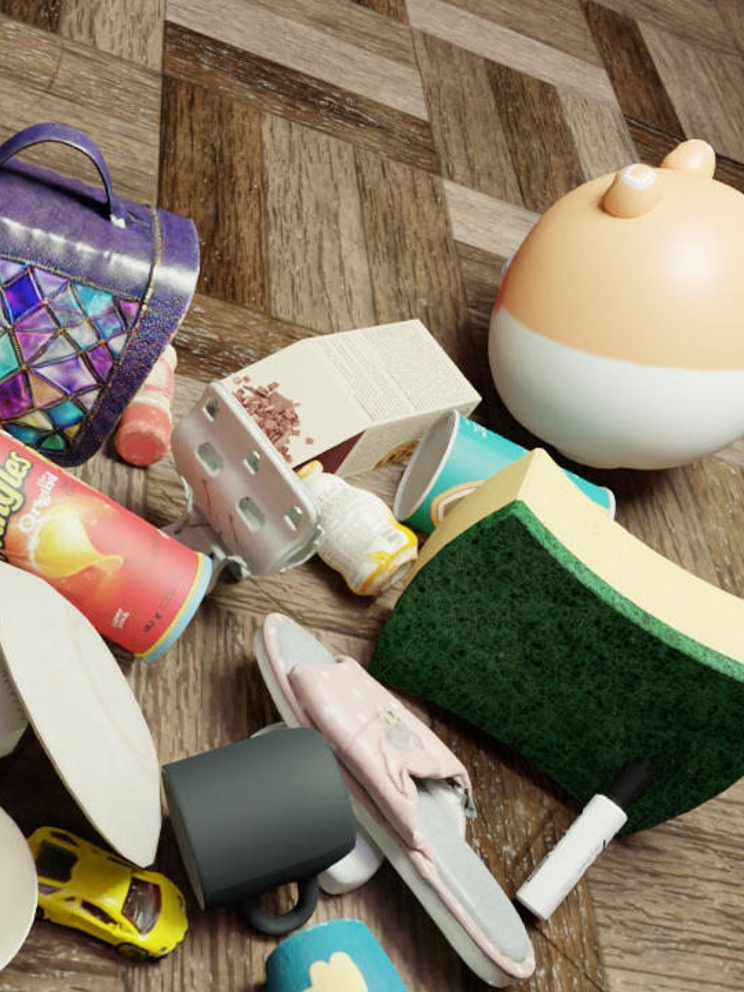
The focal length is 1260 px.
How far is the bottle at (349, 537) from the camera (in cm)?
95.4
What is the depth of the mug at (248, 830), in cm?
73.8
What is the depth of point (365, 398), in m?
1.003
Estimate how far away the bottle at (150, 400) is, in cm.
96.6
